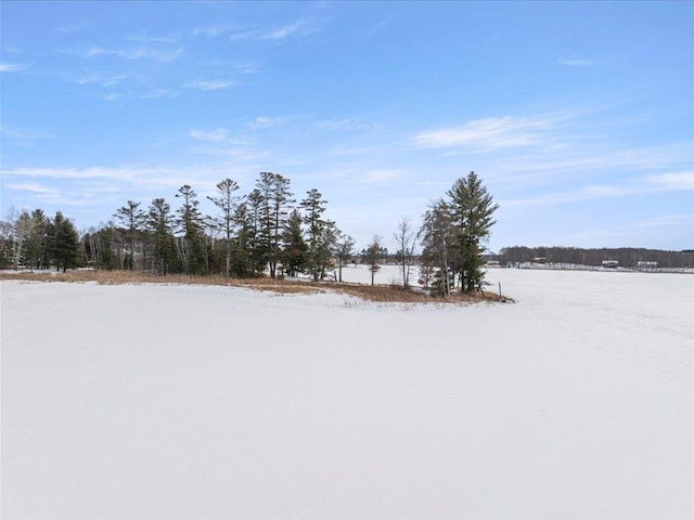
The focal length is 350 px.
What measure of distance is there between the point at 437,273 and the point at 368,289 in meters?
6.31

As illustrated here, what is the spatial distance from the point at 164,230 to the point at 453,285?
116 ft

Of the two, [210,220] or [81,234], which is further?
[81,234]

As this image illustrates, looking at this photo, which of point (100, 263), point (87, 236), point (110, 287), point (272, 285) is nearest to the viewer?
point (110, 287)

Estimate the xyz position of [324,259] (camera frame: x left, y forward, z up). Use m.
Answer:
(2.74, 43.03, 0.07)

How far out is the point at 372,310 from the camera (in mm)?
18016

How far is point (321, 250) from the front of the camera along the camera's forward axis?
42750 millimetres

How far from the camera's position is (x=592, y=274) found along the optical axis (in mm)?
73375

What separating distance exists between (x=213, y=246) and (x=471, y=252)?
29.5 meters

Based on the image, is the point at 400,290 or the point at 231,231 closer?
the point at 400,290

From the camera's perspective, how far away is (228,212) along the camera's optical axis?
37.4 metres

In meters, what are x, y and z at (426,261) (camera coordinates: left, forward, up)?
(-6.62, 29.00, -0.14)

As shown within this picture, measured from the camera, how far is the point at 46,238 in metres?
51.1

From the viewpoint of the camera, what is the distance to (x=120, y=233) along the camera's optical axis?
49.8m

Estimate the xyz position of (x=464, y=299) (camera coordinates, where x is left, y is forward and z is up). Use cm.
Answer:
(-883, 2619, -297)

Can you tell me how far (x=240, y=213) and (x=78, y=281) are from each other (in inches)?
724

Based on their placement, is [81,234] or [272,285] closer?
[272,285]

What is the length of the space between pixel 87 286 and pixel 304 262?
24.7m

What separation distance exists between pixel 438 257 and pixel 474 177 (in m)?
8.42

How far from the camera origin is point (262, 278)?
122ft

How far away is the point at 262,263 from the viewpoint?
4112 centimetres

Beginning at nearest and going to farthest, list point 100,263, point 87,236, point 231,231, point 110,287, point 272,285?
1. point 110,287
2. point 272,285
3. point 231,231
4. point 100,263
5. point 87,236

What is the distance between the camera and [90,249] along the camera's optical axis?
6172 cm
